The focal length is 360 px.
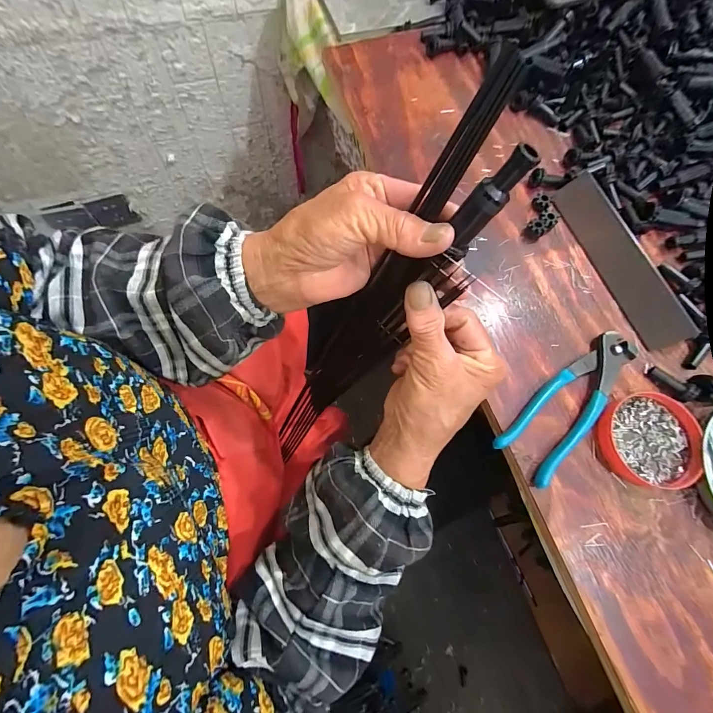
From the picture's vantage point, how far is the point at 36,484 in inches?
6.09

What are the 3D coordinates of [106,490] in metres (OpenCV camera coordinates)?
(-0.129, 0.069, 0.176)

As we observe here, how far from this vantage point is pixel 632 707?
0.26m

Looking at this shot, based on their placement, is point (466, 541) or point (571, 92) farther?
point (466, 541)

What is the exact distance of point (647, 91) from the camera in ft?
1.46

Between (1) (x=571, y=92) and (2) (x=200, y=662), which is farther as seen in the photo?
(1) (x=571, y=92)

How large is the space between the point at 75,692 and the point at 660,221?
1.860 feet

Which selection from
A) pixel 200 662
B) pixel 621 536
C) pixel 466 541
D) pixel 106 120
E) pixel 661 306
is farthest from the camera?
pixel 466 541

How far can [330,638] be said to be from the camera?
238 millimetres

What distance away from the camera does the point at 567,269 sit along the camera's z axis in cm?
37.5

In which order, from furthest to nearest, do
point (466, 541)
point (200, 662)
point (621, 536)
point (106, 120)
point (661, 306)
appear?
point (466, 541) > point (106, 120) > point (661, 306) > point (621, 536) > point (200, 662)

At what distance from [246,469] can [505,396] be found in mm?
257

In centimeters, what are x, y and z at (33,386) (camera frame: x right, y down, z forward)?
(-16.1, 1.6, 17.2)

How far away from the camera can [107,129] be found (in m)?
0.67

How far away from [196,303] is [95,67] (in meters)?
0.63

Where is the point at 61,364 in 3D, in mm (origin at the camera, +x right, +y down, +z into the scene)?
(-165, 5, 193)

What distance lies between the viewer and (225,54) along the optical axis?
631mm

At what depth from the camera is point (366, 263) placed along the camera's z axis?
0.26m

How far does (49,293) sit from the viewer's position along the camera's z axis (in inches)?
8.97

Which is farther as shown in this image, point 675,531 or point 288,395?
point 288,395

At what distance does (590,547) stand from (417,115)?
473 mm

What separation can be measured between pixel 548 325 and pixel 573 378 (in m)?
0.06

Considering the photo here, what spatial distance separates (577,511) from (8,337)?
40.4 cm
